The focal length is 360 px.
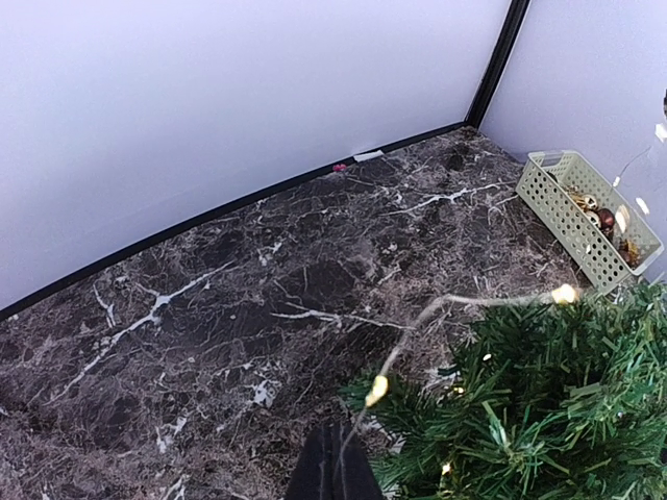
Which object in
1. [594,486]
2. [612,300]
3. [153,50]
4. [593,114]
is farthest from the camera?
[593,114]

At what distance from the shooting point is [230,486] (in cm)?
27.6

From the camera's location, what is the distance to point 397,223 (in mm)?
520

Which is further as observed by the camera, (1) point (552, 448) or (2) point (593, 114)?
(2) point (593, 114)

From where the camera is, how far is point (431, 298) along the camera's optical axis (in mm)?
444

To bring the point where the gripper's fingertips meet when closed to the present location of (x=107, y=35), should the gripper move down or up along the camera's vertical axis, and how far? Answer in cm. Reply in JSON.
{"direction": "up", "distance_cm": 26.1}

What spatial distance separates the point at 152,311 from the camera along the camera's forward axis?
1.242 ft

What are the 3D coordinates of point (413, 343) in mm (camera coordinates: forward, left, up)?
(400, -103, -107)

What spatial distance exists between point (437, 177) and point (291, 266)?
32.8cm

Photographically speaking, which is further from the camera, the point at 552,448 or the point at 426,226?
the point at 426,226

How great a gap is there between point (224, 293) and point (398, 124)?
1.552 ft

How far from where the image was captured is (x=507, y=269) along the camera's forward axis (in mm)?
494

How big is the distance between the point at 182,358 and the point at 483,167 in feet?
2.069

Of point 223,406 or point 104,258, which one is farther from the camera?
point 104,258

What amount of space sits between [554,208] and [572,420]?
0.574m

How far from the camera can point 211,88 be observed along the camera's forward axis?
0.377 meters

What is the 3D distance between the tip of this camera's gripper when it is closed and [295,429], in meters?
0.262

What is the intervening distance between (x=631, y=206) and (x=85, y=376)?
941mm

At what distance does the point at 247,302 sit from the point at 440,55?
56.0 centimetres

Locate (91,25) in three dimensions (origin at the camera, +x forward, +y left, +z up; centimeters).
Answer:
(23.8, 21.9, 21.2)

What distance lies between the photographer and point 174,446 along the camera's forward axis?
291mm

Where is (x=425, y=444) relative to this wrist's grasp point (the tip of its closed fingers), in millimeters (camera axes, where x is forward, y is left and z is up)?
(51, -44, -34)

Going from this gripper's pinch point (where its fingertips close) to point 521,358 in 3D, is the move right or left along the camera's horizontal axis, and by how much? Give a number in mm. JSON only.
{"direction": "right", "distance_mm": 82}

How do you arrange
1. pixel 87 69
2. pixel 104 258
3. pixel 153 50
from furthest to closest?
pixel 104 258
pixel 153 50
pixel 87 69

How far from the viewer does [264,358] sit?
1.199ft

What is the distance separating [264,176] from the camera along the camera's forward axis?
21.19 inches

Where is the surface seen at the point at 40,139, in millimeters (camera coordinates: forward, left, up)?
(274, 293, 116)
